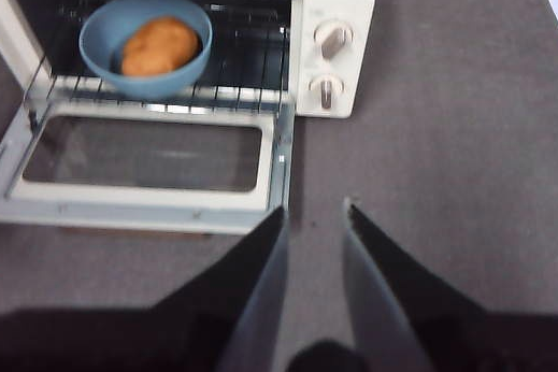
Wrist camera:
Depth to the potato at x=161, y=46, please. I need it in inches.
18.3 in

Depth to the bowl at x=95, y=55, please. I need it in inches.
18.9 in

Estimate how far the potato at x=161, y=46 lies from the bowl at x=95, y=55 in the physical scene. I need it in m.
0.072 m

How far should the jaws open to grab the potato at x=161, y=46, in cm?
7.4 cm

